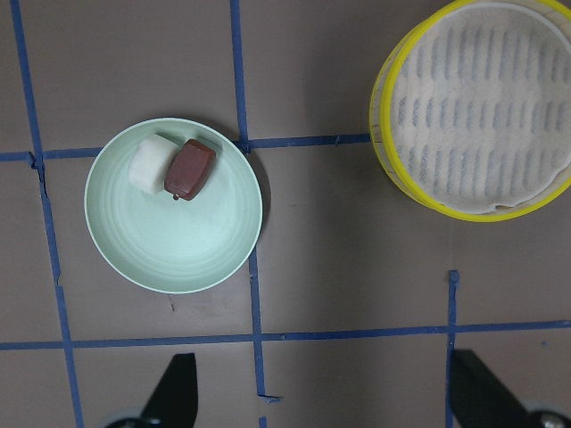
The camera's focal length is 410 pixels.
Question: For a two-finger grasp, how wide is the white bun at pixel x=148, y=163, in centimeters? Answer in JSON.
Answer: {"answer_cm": 3.9}

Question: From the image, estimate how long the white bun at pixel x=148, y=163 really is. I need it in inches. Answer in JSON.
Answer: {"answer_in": 2.5}

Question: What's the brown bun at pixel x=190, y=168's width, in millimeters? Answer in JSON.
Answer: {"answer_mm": 41}

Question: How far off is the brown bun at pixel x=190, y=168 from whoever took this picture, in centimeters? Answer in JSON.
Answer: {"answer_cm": 44.2}

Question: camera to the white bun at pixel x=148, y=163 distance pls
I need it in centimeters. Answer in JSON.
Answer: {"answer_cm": 44.5}

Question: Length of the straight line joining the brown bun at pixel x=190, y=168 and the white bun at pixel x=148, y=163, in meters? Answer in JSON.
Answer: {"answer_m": 0.047}

